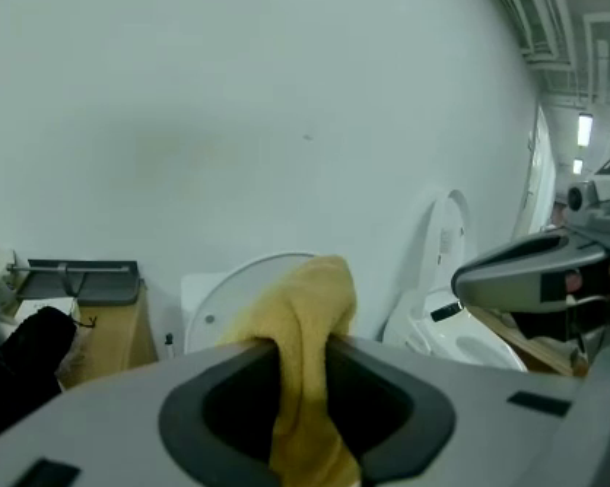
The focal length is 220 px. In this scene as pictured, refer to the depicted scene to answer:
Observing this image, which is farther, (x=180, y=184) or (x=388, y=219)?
(x=388, y=219)

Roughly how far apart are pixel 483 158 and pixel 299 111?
1.157 m

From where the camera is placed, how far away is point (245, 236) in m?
0.542

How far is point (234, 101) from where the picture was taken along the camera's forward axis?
414 millimetres

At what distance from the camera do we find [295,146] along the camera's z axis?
1.694 ft

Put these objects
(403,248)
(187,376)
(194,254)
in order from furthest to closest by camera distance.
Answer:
(403,248), (194,254), (187,376)

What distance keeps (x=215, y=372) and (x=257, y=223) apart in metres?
0.493

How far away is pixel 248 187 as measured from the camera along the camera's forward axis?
50.2 cm

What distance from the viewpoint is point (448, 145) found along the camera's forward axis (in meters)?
0.796

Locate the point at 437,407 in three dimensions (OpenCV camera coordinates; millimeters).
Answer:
(35, 45, 47)

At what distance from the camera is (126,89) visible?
0.303 metres

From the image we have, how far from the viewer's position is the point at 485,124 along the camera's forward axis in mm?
914

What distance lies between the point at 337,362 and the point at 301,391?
0.088 ft

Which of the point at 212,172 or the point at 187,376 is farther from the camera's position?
the point at 212,172

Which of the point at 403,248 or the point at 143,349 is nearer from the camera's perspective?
the point at 143,349

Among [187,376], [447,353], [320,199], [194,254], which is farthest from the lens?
[447,353]

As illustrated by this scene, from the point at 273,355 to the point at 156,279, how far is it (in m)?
0.515

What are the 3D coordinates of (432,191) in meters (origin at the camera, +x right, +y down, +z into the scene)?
(0.536, -0.210, 0.834)

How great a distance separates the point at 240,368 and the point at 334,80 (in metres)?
0.644

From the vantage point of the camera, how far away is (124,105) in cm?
31.5

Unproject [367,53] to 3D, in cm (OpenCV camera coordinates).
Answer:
(18.8, -55.2, 49.8)

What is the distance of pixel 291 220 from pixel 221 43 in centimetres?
46.5

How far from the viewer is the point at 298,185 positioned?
55.8 centimetres
